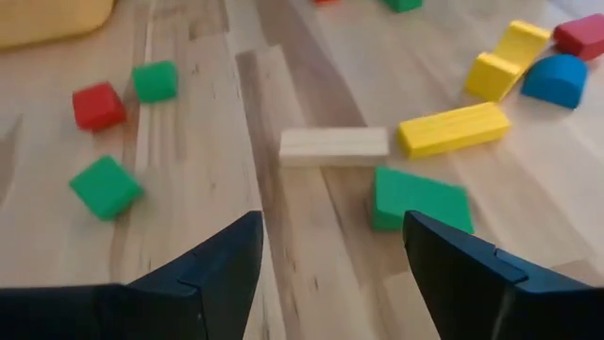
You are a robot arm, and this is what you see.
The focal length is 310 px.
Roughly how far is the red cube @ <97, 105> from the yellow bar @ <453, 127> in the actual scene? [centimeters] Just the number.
26.5
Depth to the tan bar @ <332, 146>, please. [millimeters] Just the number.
205
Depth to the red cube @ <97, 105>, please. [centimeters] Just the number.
23.9
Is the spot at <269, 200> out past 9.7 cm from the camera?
yes
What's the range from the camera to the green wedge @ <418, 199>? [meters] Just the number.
0.177
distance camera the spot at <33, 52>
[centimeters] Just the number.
32.0
